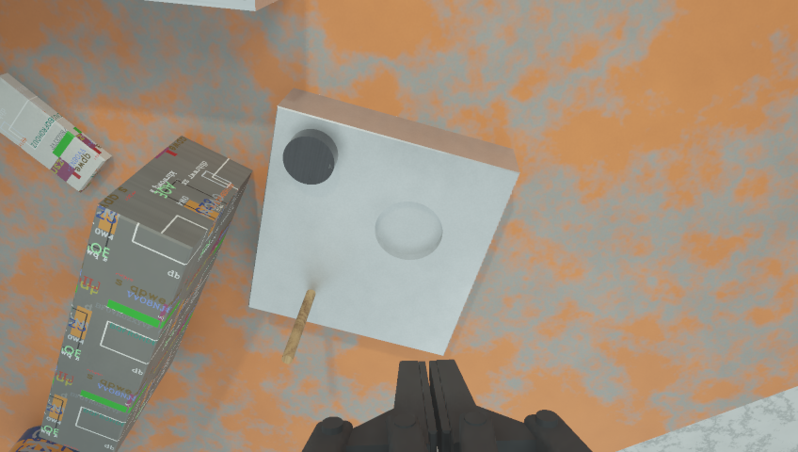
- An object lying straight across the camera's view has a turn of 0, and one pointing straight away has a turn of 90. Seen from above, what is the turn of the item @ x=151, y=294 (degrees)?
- 62 degrees.
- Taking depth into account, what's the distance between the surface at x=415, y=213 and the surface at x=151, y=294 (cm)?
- 11.2 centimetres.
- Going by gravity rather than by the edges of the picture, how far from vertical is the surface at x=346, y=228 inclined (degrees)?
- 90 degrees.
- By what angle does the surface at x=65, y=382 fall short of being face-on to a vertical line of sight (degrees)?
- 0 degrees.
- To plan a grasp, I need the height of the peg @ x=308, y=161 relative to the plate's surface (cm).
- 0.8 centimetres.
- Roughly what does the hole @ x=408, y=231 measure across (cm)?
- 3.0 centimetres.
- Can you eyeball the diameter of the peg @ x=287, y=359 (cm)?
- 0.5 centimetres.
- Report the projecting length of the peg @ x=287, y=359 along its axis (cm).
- 4.5 centimetres.
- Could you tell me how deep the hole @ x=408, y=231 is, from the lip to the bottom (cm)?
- 0.5 centimetres.
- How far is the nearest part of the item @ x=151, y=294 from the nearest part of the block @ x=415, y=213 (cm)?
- 1.3 centimetres.
